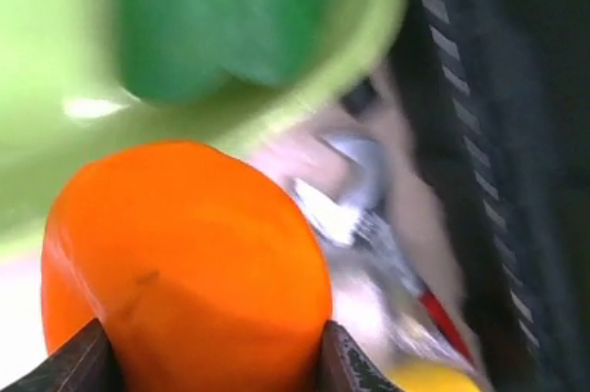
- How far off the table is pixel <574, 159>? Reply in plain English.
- Measured up from the table, pixel <574, 159> is at 14.2 cm.
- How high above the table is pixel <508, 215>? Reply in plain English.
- Measured up from the table, pixel <508, 215> is at 10.8 cm.
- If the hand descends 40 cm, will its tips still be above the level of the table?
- no
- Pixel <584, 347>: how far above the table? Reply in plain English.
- Measured up from the table, pixel <584, 347> is at 12.5 cm.
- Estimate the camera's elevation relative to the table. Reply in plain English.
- The camera is 36.2 cm above the table.
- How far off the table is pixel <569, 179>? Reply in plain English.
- Pixel <569, 179> is 13.8 cm above the table.
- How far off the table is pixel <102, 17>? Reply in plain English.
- Pixel <102, 17> is 0.0 cm above the table.
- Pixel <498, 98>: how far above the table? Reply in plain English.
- Relative to the table, the height of pixel <498, 98> is 11.5 cm.
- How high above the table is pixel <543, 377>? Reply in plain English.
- Relative to the table, the height of pixel <543, 377> is 10.7 cm.
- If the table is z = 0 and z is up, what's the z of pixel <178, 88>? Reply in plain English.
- Measured up from the table, pixel <178, 88> is at 6.2 cm.
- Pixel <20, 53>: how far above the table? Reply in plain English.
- Measured up from the table, pixel <20, 53> is at 0.0 cm.
